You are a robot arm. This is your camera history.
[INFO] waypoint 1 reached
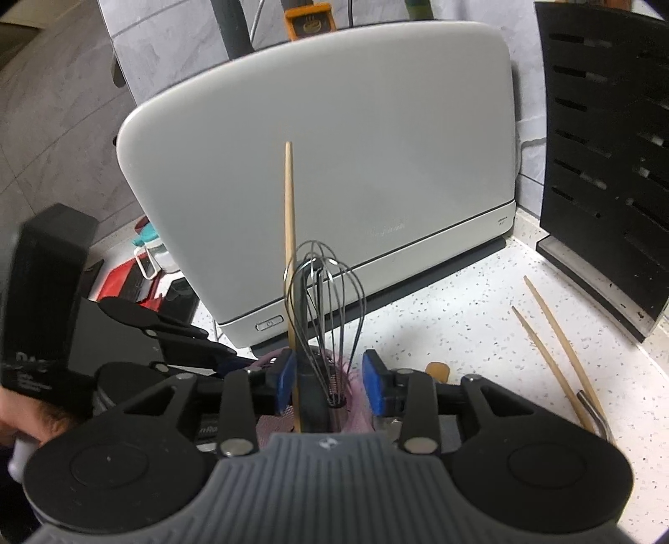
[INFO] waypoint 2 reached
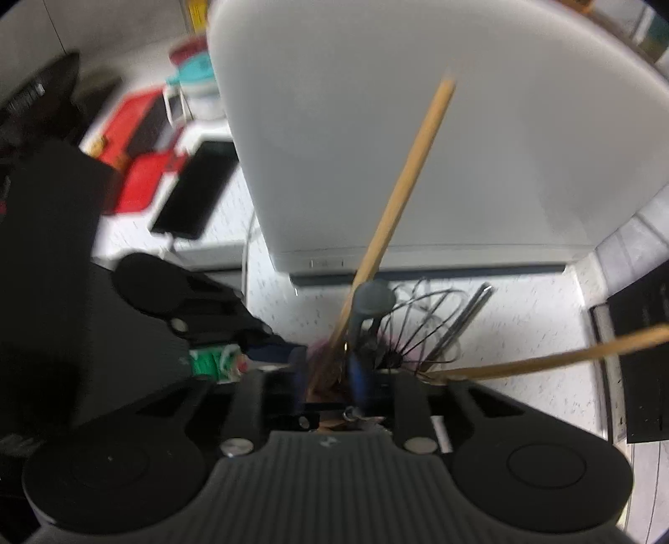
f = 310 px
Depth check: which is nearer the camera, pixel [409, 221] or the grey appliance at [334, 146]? the grey appliance at [334, 146]
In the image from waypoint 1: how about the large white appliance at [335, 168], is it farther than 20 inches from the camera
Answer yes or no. no
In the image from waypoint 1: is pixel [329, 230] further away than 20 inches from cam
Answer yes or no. no
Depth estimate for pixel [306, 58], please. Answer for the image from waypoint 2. 3.5 inches
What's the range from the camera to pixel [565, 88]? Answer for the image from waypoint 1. 6.2 inches
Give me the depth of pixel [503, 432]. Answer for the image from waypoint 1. 2.2 inches
